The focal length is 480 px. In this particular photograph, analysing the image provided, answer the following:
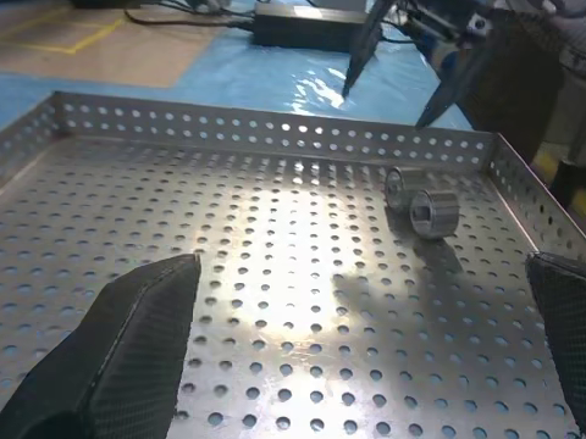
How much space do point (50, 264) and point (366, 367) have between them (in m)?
0.187

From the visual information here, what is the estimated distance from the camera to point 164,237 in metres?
0.310

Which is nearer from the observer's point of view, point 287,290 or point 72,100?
point 287,290

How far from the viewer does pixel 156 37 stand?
72.4 cm

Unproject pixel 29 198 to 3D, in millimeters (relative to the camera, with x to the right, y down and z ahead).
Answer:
(-181, -15, 334)

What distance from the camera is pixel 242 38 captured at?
76.8 cm

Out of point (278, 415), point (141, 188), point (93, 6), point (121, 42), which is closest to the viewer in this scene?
point (278, 415)

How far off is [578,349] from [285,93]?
52.1 cm

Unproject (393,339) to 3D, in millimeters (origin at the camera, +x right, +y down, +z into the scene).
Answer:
(52, 63, 247)

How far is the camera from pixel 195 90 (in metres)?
0.545

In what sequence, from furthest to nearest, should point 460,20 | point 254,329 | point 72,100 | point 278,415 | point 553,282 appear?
1. point 72,100
2. point 460,20
3. point 254,329
4. point 278,415
5. point 553,282

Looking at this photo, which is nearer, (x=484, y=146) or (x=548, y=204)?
(x=548, y=204)

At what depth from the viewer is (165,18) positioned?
0.820 metres

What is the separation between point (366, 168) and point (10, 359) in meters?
0.296

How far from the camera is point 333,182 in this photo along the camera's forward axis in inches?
15.39

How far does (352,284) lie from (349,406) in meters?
0.085

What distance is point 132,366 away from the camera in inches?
2.74

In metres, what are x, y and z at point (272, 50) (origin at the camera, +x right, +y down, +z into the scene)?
(-0.031, -0.256, 0.726)

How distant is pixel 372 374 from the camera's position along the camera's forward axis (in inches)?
9.05

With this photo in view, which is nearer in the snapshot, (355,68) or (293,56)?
(355,68)

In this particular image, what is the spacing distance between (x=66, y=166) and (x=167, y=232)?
123mm

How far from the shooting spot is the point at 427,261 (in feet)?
1.014

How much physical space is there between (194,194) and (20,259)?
0.403 ft
